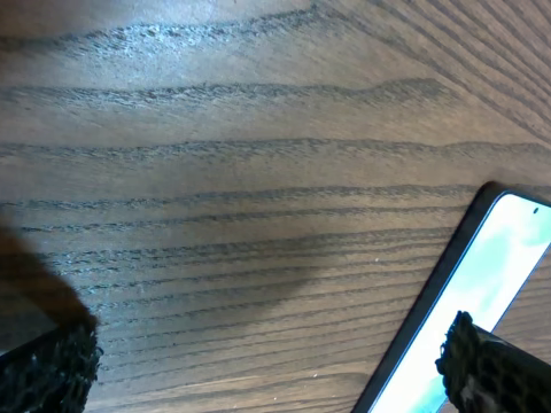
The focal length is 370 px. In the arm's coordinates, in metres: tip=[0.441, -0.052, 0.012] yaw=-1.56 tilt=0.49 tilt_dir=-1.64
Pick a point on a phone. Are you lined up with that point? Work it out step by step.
Phone: at (511, 224)
Spot straight below the gripper: (235, 285)
Gap right in the image ≈ 0.128 m
Gap up in the image ≈ -0.008 m (measured parallel to the ground, though from here the point appears above the landing spot)
Image right, in the arm's axes = (cos(yaw), sin(yaw)) = (cos(-1.56), sin(-1.56)) = (0.011, -1.000)
Image up, in the arm's axes = (-sin(yaw), cos(yaw)) = (1.000, 0.011)
Move = gap right × image right + gap up × image up = 0.128 × (0.011, -1.000) + (-0.008) × (1.000, 0.011) = (-0.007, -0.128) m
New position = tip + move = (0.441, -0.052) + (-0.007, -0.128) = (0.434, -0.180) m
Distance to move = √((-0.007)² + (-0.128)²) = 0.128 m
Lined up (within 0.02 m)? 0.128 ≥ 0.02, so no
